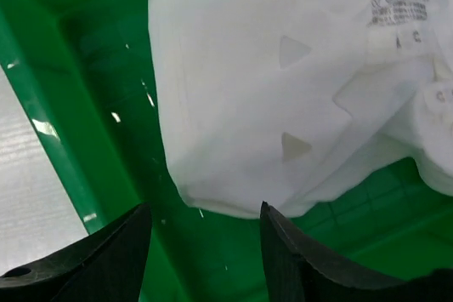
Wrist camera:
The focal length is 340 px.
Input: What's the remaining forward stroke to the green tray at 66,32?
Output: roughly 0.103 m
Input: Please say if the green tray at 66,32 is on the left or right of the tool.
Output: left
